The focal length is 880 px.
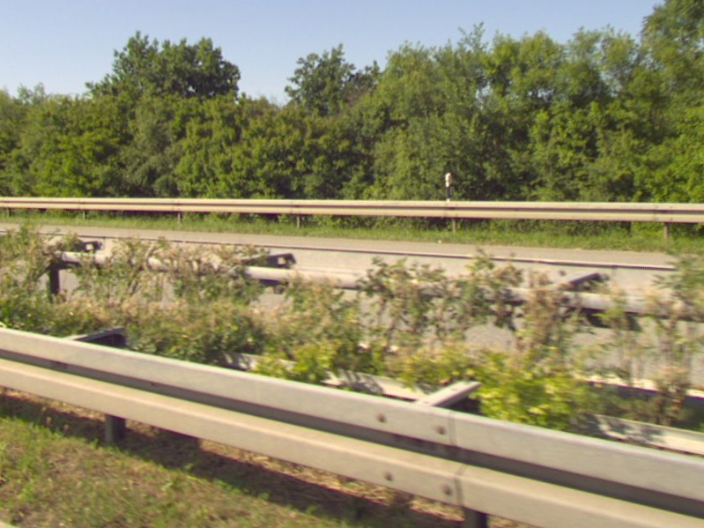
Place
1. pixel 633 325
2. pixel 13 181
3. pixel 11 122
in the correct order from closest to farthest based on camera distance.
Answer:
1. pixel 633 325
2. pixel 13 181
3. pixel 11 122

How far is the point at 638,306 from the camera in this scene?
3691mm

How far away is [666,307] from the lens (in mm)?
3637

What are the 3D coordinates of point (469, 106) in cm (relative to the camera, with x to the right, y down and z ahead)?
(255, -340, 1959)

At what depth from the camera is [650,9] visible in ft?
106

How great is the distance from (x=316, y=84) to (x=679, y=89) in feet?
84.5

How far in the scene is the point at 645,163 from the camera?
17.9 m

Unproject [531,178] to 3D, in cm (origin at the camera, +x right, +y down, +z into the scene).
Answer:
(400, -189, 2023)

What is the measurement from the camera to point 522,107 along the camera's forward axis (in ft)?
64.7

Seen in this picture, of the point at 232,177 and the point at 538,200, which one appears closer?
the point at 538,200

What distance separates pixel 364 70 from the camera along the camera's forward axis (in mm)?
42902

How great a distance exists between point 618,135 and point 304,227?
693cm

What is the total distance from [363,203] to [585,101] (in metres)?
6.15

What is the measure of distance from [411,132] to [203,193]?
670 centimetres

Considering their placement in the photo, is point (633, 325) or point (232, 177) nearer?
point (633, 325)

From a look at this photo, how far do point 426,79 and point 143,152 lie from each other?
10422mm

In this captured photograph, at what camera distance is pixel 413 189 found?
2129cm

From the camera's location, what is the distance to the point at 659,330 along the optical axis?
11.7 feet

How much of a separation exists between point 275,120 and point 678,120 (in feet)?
33.5

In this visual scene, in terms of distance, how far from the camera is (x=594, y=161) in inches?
761

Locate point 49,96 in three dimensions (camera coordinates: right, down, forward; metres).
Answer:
(-11.98, -6.41, 33.34)

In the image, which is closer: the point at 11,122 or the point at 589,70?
the point at 589,70

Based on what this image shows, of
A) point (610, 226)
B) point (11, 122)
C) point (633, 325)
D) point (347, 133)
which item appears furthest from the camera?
point (11, 122)
